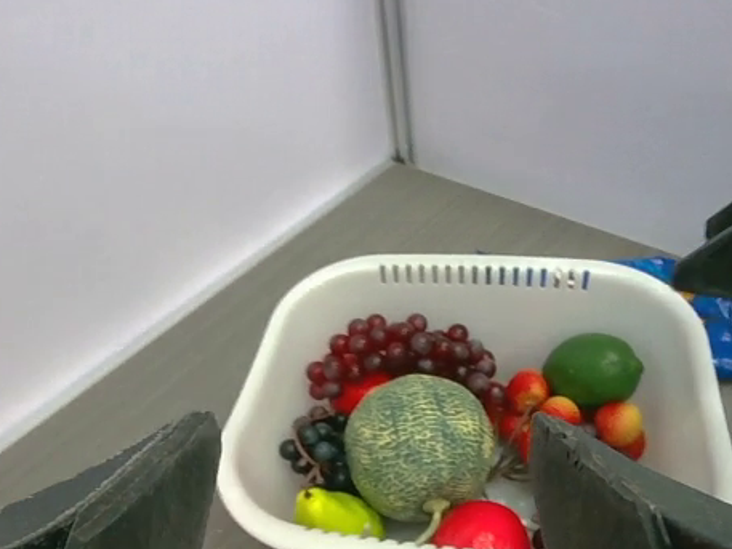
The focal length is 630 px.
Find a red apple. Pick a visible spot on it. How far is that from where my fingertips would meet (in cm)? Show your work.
Where the fingertips would meet: pixel (373, 429), depth ~ 14.9 cm
Red apple: pixel (484, 525), depth ~ 45.1 cm
Ahead = object depth - fingertip depth = 45.1 - 14.9 = 30.2 cm
Right of the fingertips ~ 7.3 cm
Down from the fingertips ~ 10.6 cm
Distance = sqrt(ahead**2 + right**2 + down**2) = sqrt(30.2**2 + 7.3**2 + 10.6**2) = 32.8 cm
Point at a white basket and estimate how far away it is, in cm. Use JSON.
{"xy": [522, 304], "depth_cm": 54.8}
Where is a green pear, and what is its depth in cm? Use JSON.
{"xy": [324, 509], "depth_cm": 45.9}
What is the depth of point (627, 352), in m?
0.522
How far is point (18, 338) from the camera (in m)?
0.650
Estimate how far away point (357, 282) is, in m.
0.564
